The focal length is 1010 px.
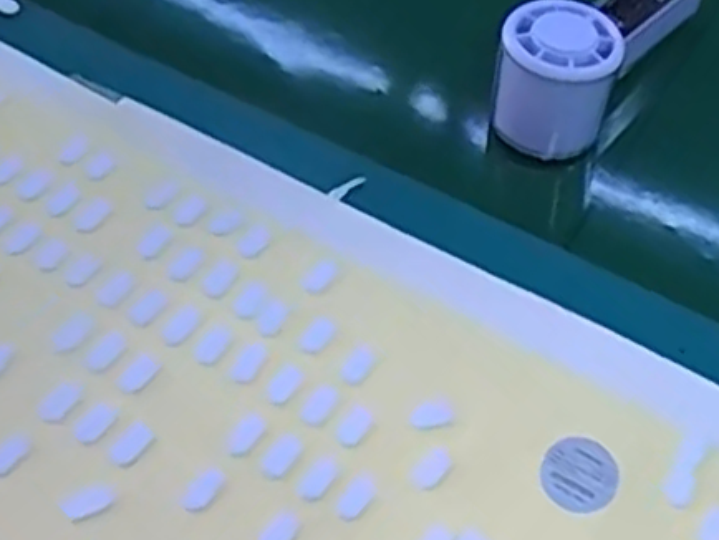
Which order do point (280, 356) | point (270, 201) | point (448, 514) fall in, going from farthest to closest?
point (270, 201) > point (280, 356) > point (448, 514)

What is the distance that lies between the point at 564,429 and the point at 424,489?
0.061m

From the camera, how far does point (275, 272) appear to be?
1.474 feet

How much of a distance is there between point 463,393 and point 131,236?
6.42 inches

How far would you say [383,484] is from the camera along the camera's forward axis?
389 millimetres

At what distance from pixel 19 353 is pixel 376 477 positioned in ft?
0.508

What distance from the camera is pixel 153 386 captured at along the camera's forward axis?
417 millimetres

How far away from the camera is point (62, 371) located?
16.60 inches

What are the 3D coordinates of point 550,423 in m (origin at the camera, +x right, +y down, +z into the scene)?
(0.076, 0.061, 0.401)

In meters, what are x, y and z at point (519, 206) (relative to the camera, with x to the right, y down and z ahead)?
(0.086, -0.034, 0.538)

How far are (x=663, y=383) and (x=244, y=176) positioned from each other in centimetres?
21.1

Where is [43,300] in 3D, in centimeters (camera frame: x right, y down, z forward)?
(-13.1, 1.2, 44.0)

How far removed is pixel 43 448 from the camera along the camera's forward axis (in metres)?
0.406

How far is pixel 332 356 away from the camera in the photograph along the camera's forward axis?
1.381 feet

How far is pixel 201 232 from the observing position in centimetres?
46.2

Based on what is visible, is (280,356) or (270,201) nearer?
(280,356)

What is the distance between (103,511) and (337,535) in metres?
0.087

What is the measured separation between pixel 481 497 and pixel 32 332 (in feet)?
0.640

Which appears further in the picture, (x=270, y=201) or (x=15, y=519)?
(x=270, y=201)

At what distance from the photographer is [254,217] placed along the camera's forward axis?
1.529 ft

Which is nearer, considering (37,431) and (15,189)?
(37,431)

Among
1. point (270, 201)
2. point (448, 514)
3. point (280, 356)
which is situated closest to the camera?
point (448, 514)

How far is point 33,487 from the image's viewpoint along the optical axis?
0.396 meters
